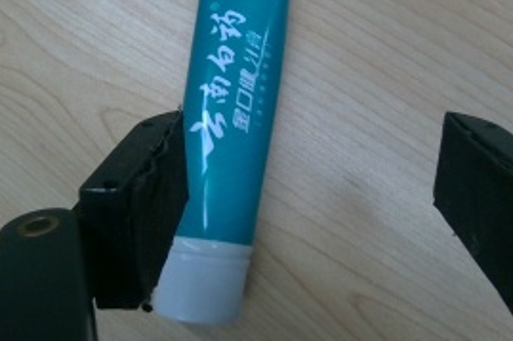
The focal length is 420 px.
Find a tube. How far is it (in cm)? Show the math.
Position in the image: (241, 103)
Opposite edges: (186, 93), (276, 108)
Apparent span = √((276 - 186)² + (108 - 93)²) = 91 px
Physical span ≈ 3.2 cm
Depth = focal length · physical span / apparent span = 420 · 3.2 / 91 = 14.8 cm
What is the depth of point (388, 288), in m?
0.146
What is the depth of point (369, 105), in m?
0.163
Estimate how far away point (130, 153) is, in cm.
7.7
